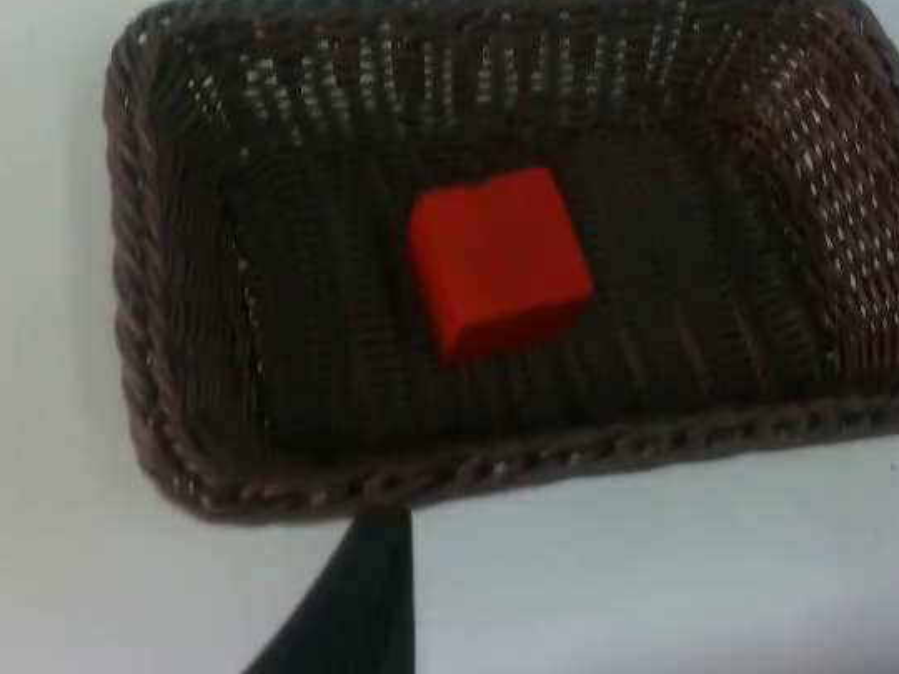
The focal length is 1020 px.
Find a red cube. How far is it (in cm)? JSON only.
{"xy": [500, 263], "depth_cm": 33.8}
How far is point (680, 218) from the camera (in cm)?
41.7
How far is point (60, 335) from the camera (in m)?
0.381
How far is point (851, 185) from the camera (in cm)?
40.1
